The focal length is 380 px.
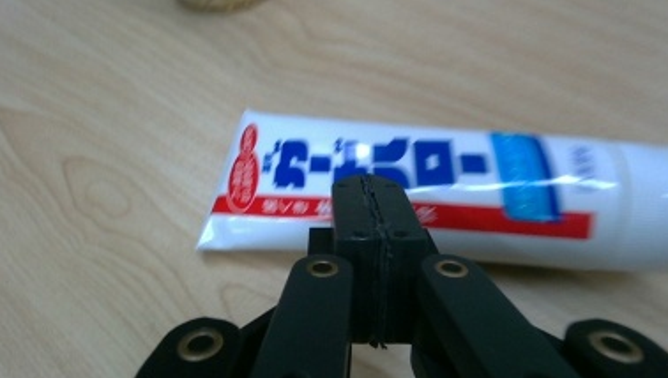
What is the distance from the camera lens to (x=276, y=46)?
191 millimetres

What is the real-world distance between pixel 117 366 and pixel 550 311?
0.141m

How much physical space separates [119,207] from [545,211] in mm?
153

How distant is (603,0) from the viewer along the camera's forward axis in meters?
0.190

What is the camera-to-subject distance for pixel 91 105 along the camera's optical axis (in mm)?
183

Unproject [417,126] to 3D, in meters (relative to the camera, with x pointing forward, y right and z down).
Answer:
(0.161, 0.035, -0.026)

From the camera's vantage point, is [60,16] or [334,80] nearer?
[334,80]

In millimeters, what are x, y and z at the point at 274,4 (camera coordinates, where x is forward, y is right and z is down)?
(208, -32, -101)

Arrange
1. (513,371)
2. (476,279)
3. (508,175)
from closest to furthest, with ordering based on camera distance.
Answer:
(513,371) → (476,279) → (508,175)

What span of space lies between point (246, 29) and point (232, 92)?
4.4 centimetres

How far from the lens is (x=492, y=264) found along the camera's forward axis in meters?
0.132

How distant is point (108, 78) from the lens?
0.624 feet

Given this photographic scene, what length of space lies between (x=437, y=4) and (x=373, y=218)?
0.159m

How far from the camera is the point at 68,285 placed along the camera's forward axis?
13.9 centimetres

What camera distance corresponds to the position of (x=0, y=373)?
4.97 inches

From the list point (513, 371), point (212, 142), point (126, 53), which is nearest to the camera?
point (513, 371)

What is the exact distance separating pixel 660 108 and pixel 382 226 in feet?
0.491

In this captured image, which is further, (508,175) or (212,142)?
(212,142)

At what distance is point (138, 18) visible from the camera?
0.693 feet

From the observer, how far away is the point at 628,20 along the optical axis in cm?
18.2

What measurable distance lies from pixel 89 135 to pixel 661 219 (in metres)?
0.215

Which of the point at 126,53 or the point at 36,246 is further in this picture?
the point at 126,53

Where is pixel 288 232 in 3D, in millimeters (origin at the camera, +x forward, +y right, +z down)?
(128, -15, 14)
